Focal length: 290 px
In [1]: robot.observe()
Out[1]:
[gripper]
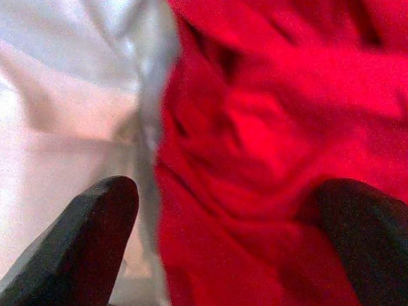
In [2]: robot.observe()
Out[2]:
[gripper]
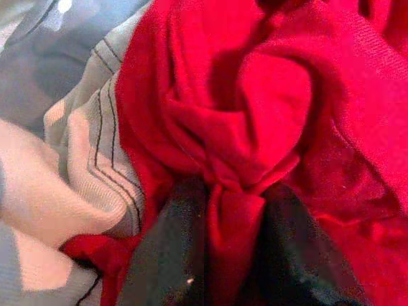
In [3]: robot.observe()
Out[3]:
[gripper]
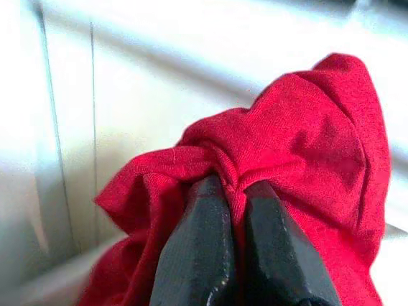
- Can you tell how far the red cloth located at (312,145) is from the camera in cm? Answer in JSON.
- {"estimate_cm": 10.4}
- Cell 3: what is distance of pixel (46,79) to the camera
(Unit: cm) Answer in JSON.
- {"estimate_cm": 29.0}
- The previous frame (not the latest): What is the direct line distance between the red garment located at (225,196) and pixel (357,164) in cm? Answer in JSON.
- {"estimate_cm": 3.5}
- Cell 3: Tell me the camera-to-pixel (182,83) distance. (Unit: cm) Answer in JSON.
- {"estimate_cm": 24.8}
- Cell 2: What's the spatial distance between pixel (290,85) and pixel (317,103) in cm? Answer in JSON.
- {"estimate_cm": 0.8}
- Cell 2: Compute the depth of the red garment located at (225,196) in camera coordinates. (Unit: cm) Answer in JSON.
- {"estimate_cm": 7.7}
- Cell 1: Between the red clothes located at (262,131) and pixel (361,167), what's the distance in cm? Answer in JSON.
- {"estimate_cm": 3.5}
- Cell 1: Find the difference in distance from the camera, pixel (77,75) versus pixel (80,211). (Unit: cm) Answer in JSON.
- {"estimate_cm": 5.7}
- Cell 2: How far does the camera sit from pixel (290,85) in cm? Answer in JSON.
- {"estimate_cm": 7.1}
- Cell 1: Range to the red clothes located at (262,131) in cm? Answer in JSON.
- {"estimate_cm": 9.9}
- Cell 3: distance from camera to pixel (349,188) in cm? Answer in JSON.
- {"estimate_cm": 10.5}
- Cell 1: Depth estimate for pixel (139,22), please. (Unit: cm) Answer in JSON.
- {"estimate_cm": 12.9}
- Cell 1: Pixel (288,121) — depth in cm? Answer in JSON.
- {"estimate_cm": 9.8}
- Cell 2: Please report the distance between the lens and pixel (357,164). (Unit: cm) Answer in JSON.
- {"estimate_cm": 7.4}
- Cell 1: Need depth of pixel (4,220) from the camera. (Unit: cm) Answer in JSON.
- {"estimate_cm": 11.4}
